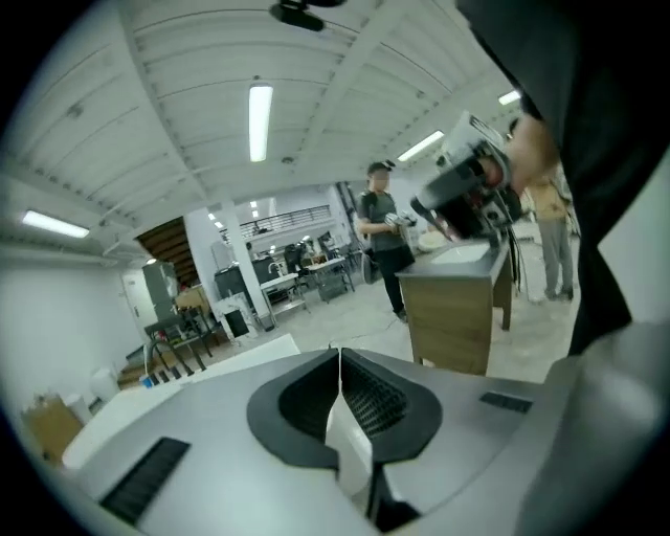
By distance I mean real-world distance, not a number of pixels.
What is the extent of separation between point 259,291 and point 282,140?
8.771 ft

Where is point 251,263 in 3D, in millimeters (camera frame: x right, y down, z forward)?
(-1773, -118, 3047)

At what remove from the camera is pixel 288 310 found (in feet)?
11.89

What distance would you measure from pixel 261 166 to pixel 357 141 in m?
1.95

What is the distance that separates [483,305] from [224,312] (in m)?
2.97

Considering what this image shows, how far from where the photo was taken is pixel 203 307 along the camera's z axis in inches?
94.89

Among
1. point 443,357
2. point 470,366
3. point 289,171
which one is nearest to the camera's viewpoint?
point 470,366

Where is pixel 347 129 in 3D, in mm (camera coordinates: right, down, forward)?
(168, -2419, 2205)

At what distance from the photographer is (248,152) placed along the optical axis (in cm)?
200.8

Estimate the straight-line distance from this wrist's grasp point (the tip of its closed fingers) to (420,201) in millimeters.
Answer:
158

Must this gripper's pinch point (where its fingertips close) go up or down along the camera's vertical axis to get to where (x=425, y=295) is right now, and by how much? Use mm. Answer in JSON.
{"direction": "down", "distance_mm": 84}

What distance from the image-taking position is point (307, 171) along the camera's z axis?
129.58 inches

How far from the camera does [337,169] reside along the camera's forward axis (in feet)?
11.81

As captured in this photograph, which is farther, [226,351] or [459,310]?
[226,351]

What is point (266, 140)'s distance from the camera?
6.290 feet

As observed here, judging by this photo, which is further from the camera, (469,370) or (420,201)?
(469,370)

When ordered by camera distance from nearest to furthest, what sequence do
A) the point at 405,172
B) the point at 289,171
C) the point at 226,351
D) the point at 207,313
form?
the point at 226,351
the point at 207,313
the point at 289,171
the point at 405,172

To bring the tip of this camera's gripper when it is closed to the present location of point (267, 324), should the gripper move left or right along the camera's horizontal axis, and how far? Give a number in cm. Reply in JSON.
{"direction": "left", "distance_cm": 131.8}

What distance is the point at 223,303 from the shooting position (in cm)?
217.2

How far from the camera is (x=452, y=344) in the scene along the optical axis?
0.66 m

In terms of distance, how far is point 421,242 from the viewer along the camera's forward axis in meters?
4.62

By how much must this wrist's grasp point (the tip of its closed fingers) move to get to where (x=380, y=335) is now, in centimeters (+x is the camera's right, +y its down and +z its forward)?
(45.8, 66.6, 149.0)

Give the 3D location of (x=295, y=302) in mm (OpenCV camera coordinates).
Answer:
(-837, 668, 3092)

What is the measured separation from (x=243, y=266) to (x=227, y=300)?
2.493 feet

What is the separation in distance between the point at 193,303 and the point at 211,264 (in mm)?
1311

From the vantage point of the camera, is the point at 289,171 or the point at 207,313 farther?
the point at 289,171

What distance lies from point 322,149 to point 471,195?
336.7cm
